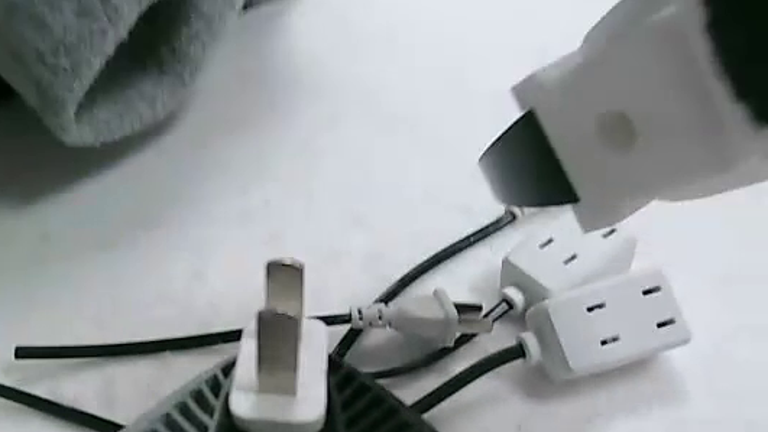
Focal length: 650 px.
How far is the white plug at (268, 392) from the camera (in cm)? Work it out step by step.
Real span ≈ 1.6 cm
Edges: (232, 386), (326, 402)
Apparent span = √((326 - 232)² + (402 - 386)²) = 95 px
Depth = focal length × real span / apparent span = 650 × 1.6 / 95 = 10.9 cm
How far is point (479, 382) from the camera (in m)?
0.219
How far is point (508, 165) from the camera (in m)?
0.161
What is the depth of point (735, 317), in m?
0.237
